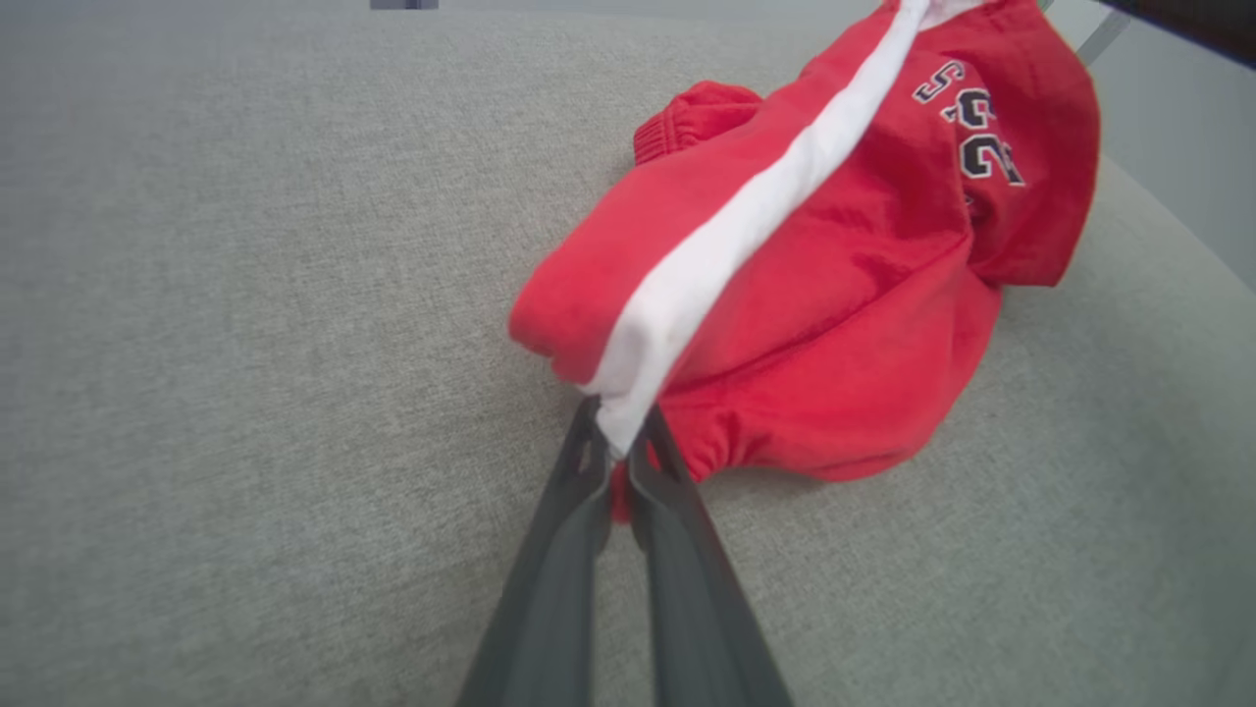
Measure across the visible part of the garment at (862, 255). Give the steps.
Actual span ≈ 15.7 cm
Endpoints: (674, 101), (982, 353)
Span in pixels = √((982 − 674)² + (353 − 101)²) = 398 px
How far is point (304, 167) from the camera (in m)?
0.169
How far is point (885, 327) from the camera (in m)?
0.156
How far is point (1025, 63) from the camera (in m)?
0.172
